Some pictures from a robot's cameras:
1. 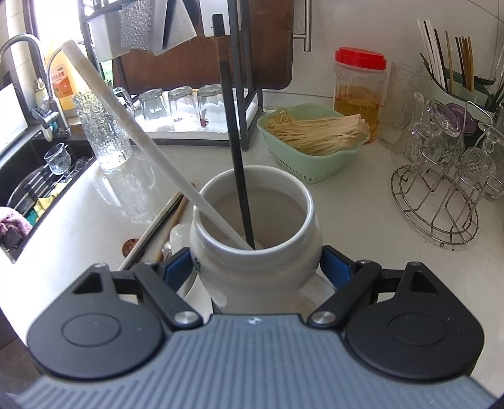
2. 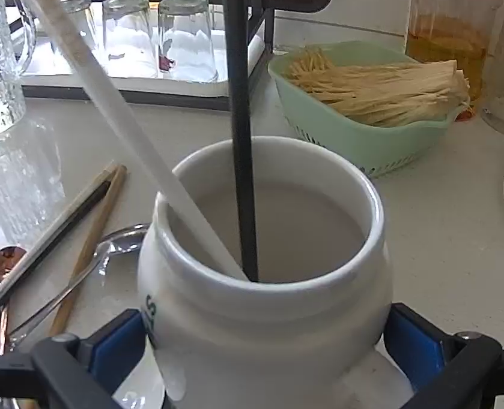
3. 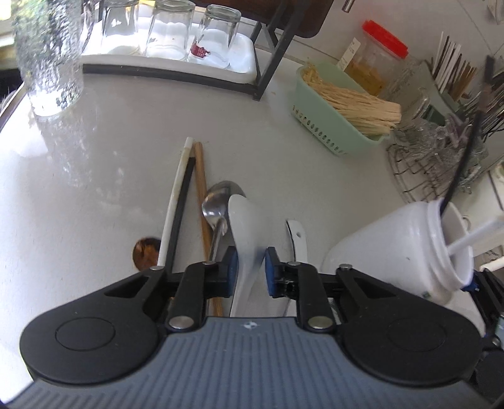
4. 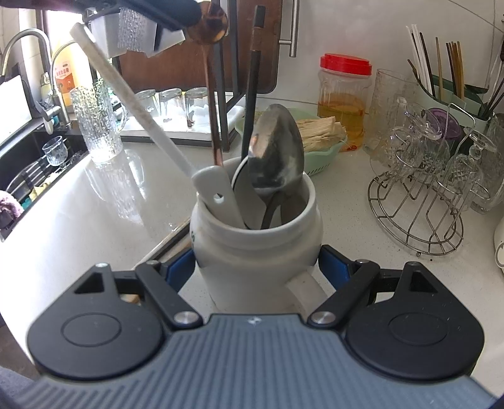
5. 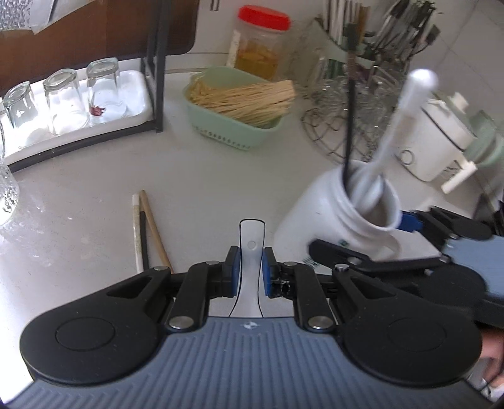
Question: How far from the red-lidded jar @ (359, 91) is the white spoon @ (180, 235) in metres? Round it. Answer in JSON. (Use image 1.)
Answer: {"estimate_m": 0.35}

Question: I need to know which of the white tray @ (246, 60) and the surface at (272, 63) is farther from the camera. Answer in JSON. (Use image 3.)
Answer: {"estimate": "white tray @ (246, 60)"}

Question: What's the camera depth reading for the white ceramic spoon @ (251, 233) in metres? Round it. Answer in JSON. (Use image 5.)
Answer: {"estimate_m": 0.15}

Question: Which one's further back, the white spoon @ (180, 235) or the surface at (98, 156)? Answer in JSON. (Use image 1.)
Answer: {"estimate": "surface at (98, 156)"}

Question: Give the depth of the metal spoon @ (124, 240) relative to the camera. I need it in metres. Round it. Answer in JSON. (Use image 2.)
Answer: {"estimate_m": 0.28}

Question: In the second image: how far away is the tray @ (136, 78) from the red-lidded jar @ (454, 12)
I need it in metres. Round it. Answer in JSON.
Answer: {"estimate_m": 0.31}

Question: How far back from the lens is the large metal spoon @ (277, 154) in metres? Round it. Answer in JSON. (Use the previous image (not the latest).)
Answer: {"estimate_m": 0.10}

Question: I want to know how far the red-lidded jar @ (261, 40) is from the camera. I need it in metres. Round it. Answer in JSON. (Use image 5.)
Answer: {"estimate_m": 0.33}

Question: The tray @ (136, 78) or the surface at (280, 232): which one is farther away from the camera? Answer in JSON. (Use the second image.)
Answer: {"estimate": "tray @ (136, 78)"}

